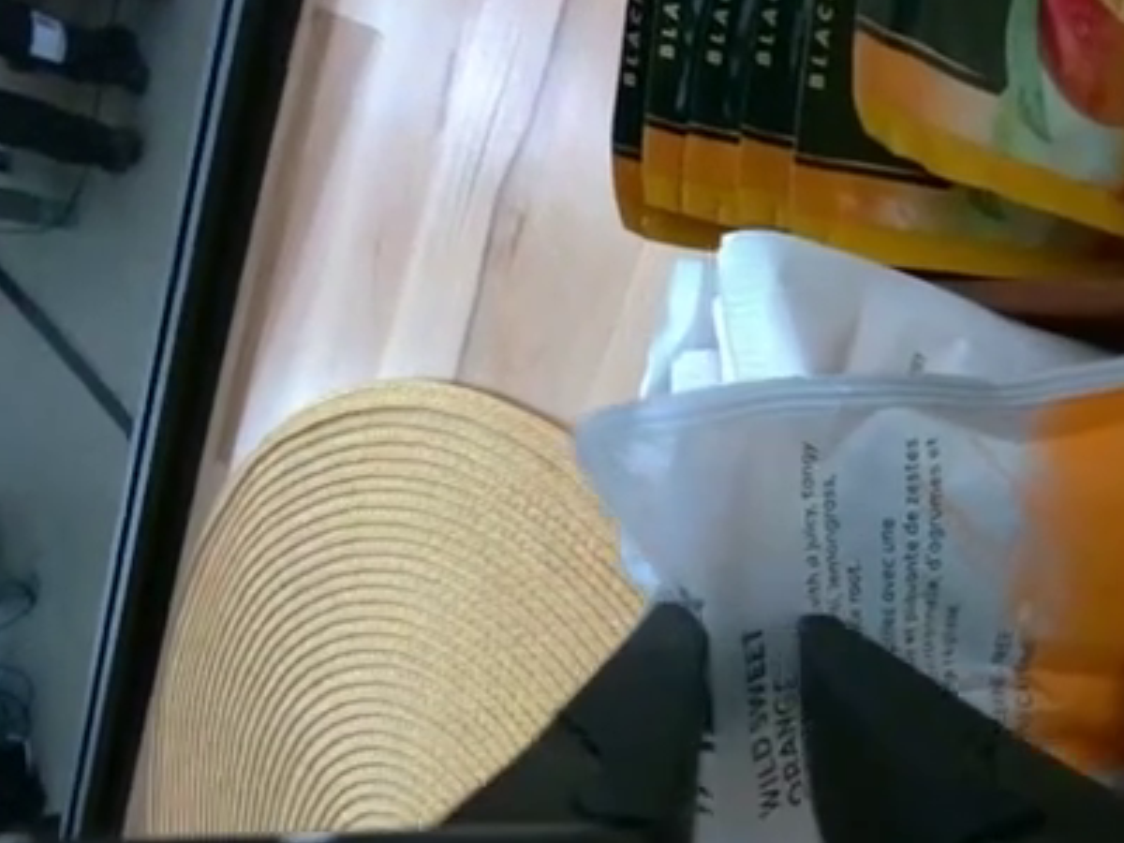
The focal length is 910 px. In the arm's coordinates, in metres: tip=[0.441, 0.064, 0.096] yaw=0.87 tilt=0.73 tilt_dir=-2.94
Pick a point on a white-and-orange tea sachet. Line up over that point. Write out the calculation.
White-and-orange tea sachet: at (976, 512)
Spot straight below the gripper: (758, 650)
Gap right in the picture ≈ 0.023 m
Gap up in the picture ≈ 0.017 m
Picture right, in the arm's axes = (cos(yaw), sin(yaw)) = (cos(0.87), sin(0.87)) = (0.645, 0.764)
Picture up, in the arm's axes = (-sin(yaw), cos(yaw)) = (-0.764, 0.645)
Move = gap right × picture right + gap up × picture up = 0.023 × (0.645, 0.764) + 0.017 × (-0.764, 0.645) = (0.002, 0.029) m
Goal = tip + move = (0.441, 0.064) + (0.002, 0.029) = (0.443, 0.093) m
Distance to move = √(0.002² + 0.029²) = 0.029 m
Already lined up (within 0.02 m)? 0.029 ≥ 0.02, so no
